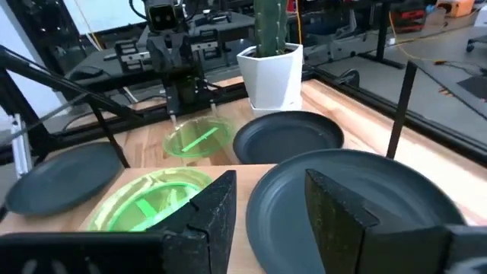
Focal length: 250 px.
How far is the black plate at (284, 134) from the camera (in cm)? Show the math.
True size ≈ 19.9 cm
Edge pixels: (233, 149), (334, 123)
Size in pixels = √((334 − 233)² + (149 − 123)²) = 104 px
Distance = focal length × true size / size in pixels = 250 × 19.9 / 104 = 47.8 cm
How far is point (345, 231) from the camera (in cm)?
6.9
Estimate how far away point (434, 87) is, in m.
2.333
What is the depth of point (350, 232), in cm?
6.6
